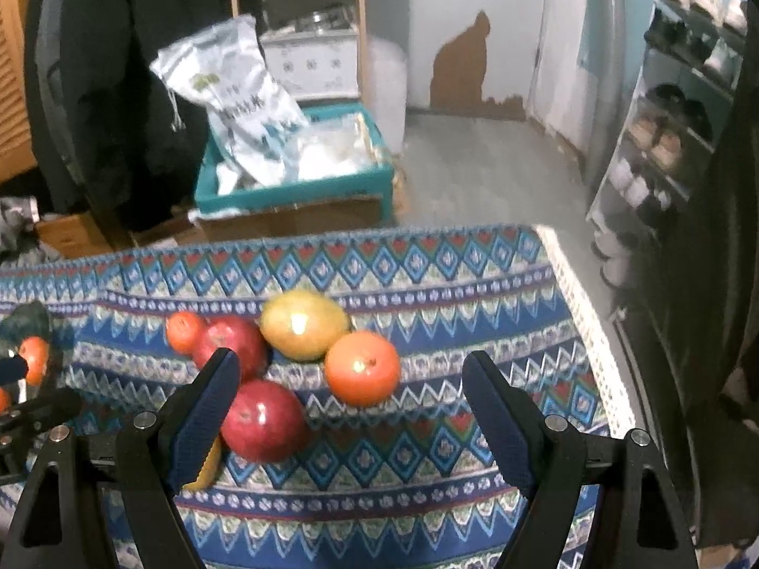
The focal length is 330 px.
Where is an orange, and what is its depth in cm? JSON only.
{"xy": [363, 364], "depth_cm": 25.9}
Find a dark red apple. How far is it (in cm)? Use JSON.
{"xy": [265, 427], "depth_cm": 22.1}
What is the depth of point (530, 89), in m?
1.414
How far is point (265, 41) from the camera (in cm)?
58.6
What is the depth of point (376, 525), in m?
0.205
